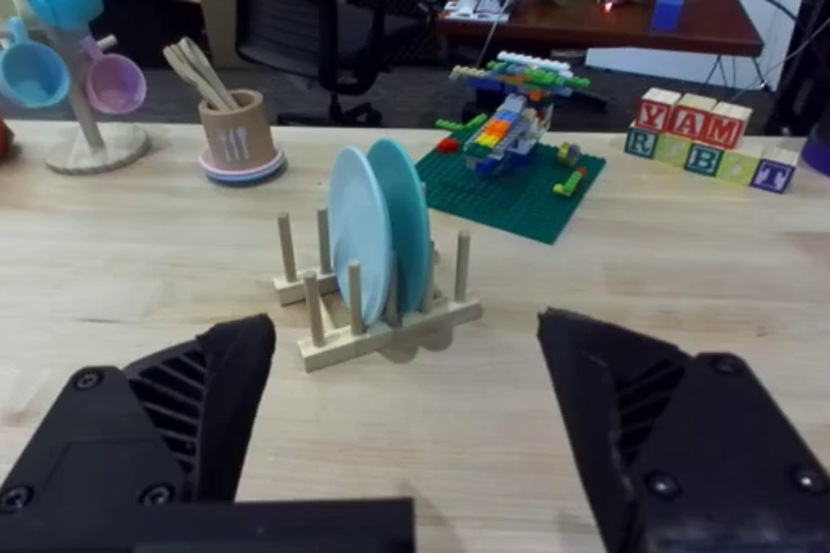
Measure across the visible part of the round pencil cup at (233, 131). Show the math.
Actual size ≈ 5.6 cm
Edges: (207, 138), (268, 122)
Size in pixels = √((268 - 207)² + (138 - 122)²) = 63 px
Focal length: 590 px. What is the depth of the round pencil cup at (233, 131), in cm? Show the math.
Depth = focal length · actual size / size in pixels = 590 · 5.6 / 63 = 52.4 cm
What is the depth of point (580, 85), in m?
0.51
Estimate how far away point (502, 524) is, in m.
0.29
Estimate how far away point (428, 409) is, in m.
0.35
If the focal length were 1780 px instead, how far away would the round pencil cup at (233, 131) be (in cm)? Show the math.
Depth = focal length · actual size / size in pixels = 1780 · 5.6 / 63 = 158.2 cm
